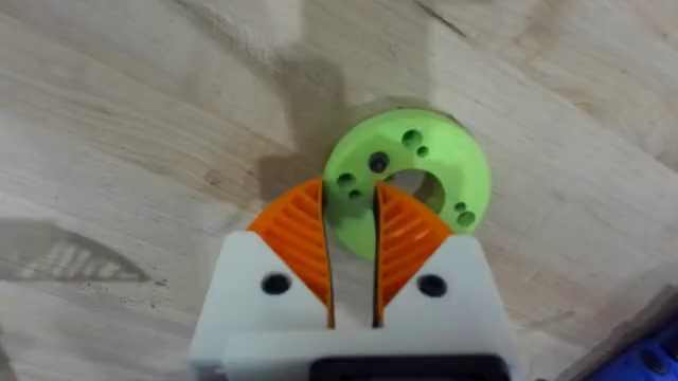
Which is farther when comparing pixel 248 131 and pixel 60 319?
pixel 60 319

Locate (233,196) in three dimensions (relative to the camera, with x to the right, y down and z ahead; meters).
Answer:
(-0.062, 0.007, 0.219)

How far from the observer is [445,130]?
0.199 meters

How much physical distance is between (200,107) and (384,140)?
93 millimetres

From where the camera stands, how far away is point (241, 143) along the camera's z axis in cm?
20.5

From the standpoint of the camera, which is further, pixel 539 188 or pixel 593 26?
pixel 539 188

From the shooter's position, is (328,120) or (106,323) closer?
(328,120)

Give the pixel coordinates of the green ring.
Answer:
(425, 168)

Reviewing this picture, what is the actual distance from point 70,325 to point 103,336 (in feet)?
0.068

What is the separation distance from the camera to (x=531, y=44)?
19.5cm

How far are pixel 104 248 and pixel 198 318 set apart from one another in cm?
7.4

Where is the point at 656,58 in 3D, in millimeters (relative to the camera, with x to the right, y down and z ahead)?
(161, -65, 203)

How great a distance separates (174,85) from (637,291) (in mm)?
330

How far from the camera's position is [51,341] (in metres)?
0.261

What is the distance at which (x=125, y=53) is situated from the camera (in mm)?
181

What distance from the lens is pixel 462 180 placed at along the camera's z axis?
20.8 cm

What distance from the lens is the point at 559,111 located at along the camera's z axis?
212 millimetres

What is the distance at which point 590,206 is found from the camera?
9.56 inches
